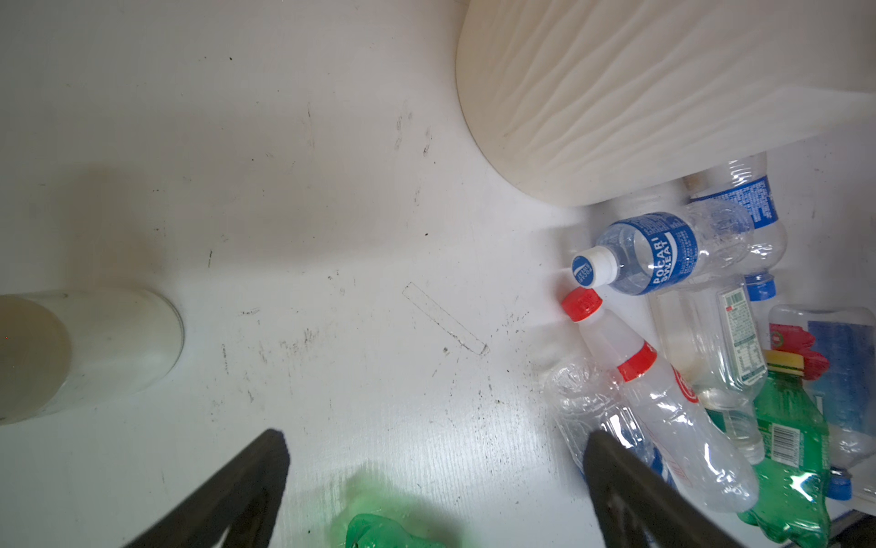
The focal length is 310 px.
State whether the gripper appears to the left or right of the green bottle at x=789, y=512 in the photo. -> Left
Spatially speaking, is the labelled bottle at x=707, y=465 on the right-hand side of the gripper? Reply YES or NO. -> YES
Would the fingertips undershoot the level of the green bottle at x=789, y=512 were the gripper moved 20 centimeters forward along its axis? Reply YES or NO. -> NO
